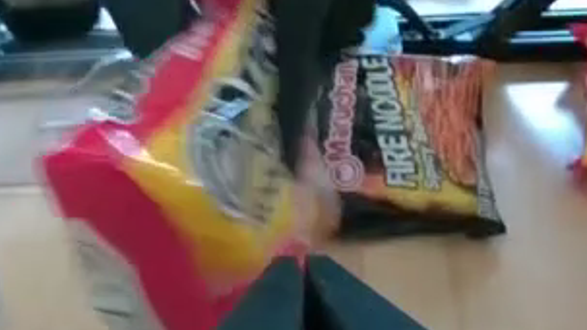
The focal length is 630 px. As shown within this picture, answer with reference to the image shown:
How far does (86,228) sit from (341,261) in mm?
277

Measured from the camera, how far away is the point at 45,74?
1.988ft

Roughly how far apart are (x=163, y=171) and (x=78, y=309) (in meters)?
0.28

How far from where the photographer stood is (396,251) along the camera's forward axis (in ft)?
1.26

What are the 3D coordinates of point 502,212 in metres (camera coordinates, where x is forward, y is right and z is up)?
(0.410, 0.131, -0.030)

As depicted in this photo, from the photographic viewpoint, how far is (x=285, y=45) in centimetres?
17.8

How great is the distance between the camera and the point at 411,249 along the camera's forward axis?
38.7 cm

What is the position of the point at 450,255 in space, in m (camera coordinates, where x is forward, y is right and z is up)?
(0.382, 0.092, -0.054)

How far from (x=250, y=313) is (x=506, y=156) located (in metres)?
0.41

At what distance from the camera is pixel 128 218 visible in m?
0.12

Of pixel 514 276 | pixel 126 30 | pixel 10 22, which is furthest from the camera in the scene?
pixel 514 276

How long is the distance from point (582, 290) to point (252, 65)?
272 mm

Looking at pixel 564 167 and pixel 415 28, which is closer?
pixel 564 167

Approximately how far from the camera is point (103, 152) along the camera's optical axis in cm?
10.9

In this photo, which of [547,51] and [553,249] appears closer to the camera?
[553,249]

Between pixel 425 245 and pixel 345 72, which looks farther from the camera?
pixel 345 72

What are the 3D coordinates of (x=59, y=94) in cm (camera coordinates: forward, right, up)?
(57.5, -22.2, 6.7)

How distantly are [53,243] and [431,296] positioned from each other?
0.24 meters

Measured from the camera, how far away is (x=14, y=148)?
50.2cm

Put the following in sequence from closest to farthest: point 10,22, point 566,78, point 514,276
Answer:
1. point 10,22
2. point 514,276
3. point 566,78

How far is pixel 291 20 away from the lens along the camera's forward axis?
180 millimetres

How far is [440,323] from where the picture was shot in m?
0.34

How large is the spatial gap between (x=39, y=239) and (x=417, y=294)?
0.808ft
